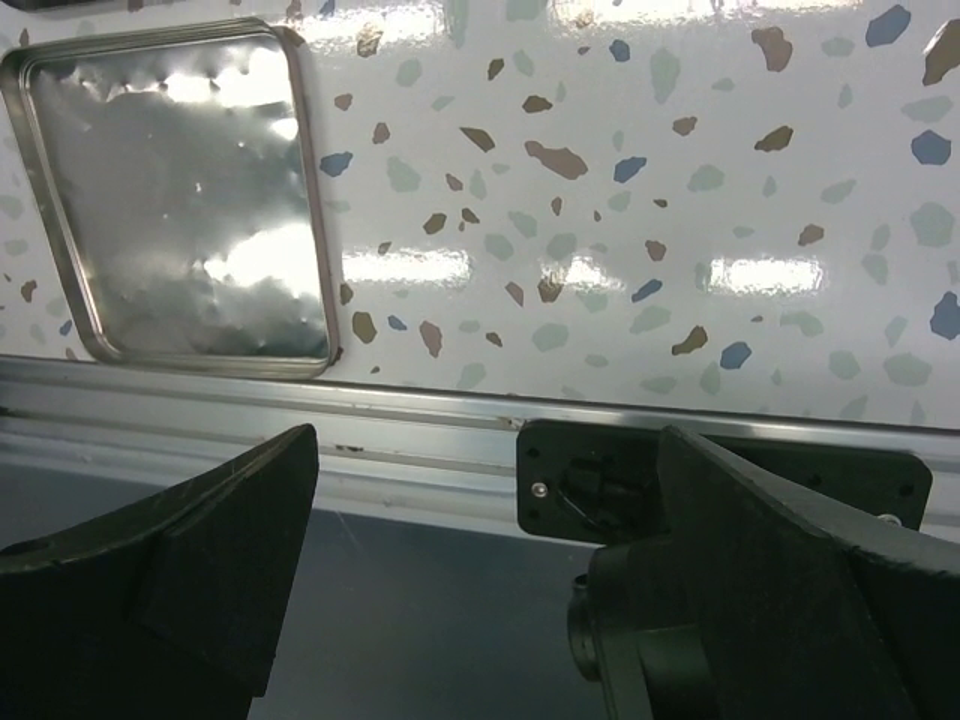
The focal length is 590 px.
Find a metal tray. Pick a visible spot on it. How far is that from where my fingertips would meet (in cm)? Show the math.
Where the fingertips would meet: at (486, 440), depth: about 14.9 cm
Metal tray: at (165, 138), depth: about 32.4 cm
Ahead = object depth - fingertip depth = 32.4 - 14.9 = 17.5 cm
Right of the fingertips: about -18.0 cm
Down from the fingertips: about -14.6 cm
Total distance = sqrt(ahead^2 + right^2 + down^2) = sqrt(17.5^2 + (-18.0)^2 + (-14.6)^2) = 29.0 cm
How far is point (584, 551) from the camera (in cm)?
34.8
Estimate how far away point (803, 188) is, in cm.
25.4
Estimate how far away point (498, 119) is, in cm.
27.6
